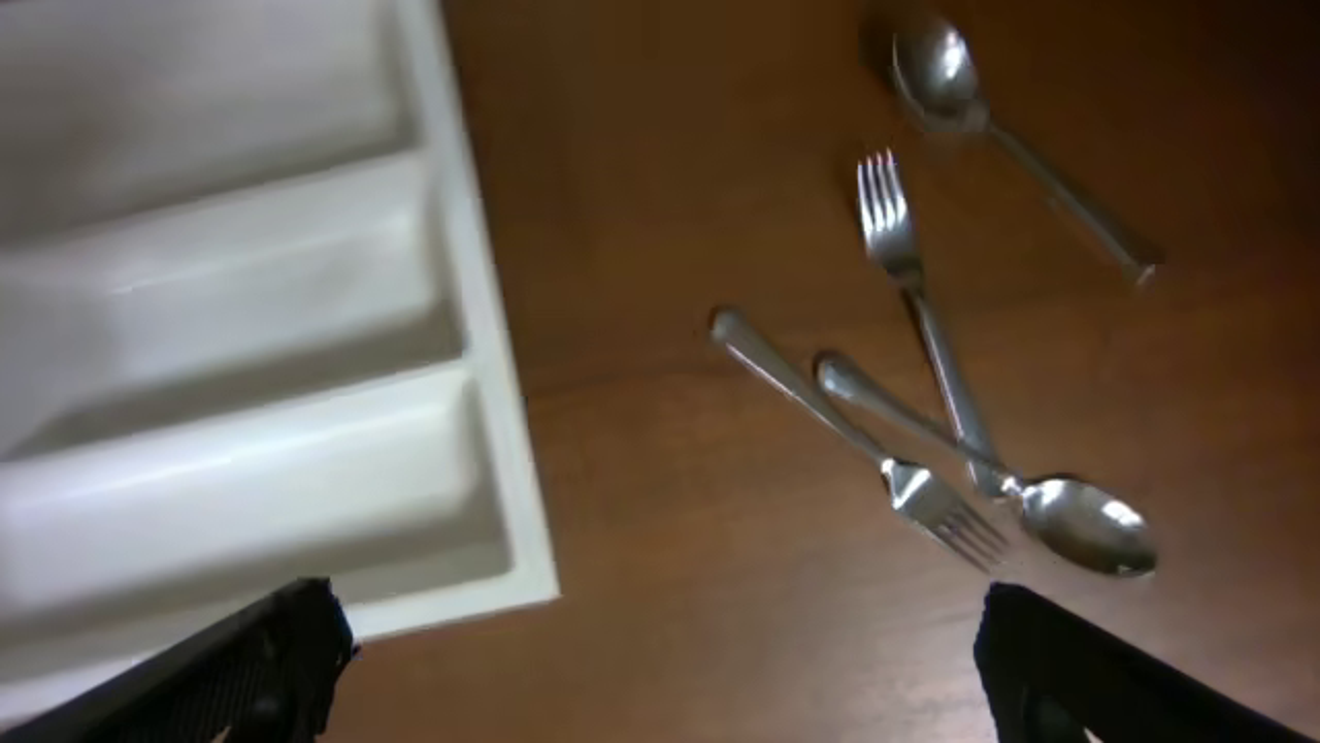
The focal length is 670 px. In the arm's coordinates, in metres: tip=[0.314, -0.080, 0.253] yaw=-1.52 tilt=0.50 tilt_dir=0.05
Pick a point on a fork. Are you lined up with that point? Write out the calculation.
Fork: at (918, 310)
Where the gripper would land: (654, 468)
Gap right in the image ≈ 0.143 m
Gap up in the image ≈ 0.086 m
Image right, in the arm's axes = (cos(yaw), sin(yaw)) = (cos(-1.52), sin(-1.52)) = (0.051, -0.999)
Image up, in the arm's axes = (-sin(yaw), cos(yaw)) = (0.999, 0.051)
Move = gap right * image right + gap up * image up = 0.143 * (0.051, -0.999) + 0.086 * (0.999, 0.051) = (0.093, -0.138) m
New position = tip + move = (0.314, -0.080) + (0.093, -0.138) = (0.407, -0.218) m
Distance to move = sqrt(0.093^2 + (-0.138)^2) = 0.166 m
Lined up (within 0.02 m)? 0.166 >= 0.02, so no
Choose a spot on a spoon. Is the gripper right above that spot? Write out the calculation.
Spoon: at (993, 124)
Where the gripper would land: (654, 468)
Gap right in the image ≈ 0.186 m
Gap up in the image ≈ 0.190 m
Image right, in the arm's axes = (cos(yaw), sin(yaw)) = (cos(-1.52), sin(-1.52)) = (0.051, -0.999)
Image up, in the arm's axes = (-sin(yaw), cos(yaw)) = (0.999, 0.051)
Move = gap right * image right + gap up * image up = 0.186 * (0.051, -0.999) + 0.190 * (0.999, 0.051) = (0.199, -0.176) m
New position = tip + move = (0.314, -0.080) + (0.199, -0.176) = (0.513, -0.256) m
Distance to move = sqrt(0.199^2 + (-0.176)^2) = 0.266 m
Lined up (within 0.02 m)? 0.266 >= 0.02, so no
